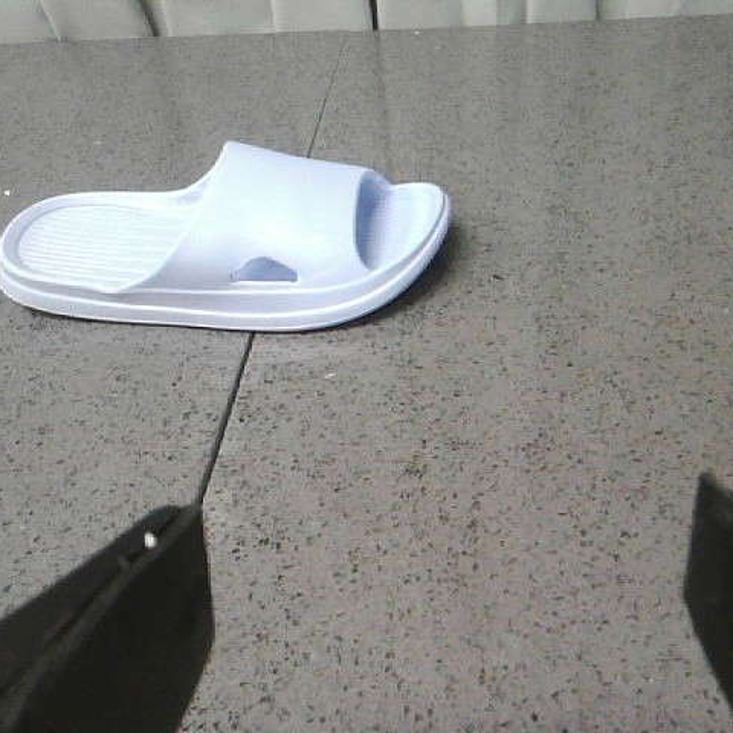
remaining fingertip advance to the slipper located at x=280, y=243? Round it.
Close to 26 centimetres.
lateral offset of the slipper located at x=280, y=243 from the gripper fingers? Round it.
Approximately 8 centimetres left.
